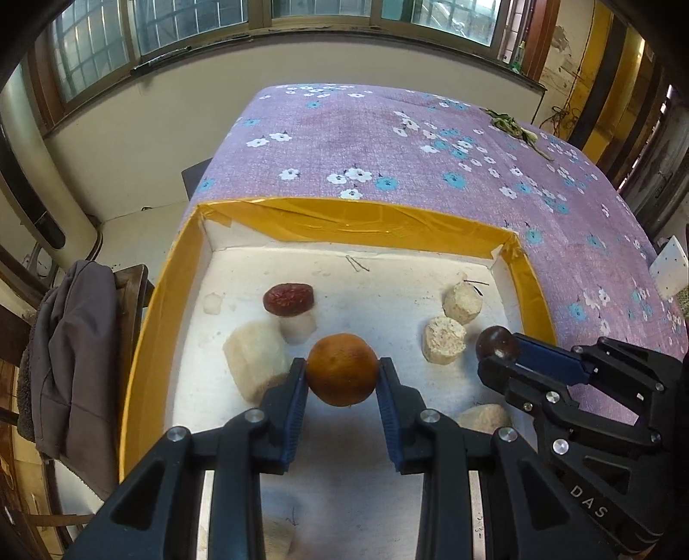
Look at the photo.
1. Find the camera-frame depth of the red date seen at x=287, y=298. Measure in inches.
5.8 in
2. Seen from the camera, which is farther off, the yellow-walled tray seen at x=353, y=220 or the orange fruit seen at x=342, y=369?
the yellow-walled tray
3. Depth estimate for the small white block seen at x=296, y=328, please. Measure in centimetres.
15.4 cm
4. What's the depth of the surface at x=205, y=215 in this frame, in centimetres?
14.9 cm
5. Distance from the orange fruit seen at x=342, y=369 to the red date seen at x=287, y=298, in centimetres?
6.2 cm
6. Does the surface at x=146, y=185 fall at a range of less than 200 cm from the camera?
yes
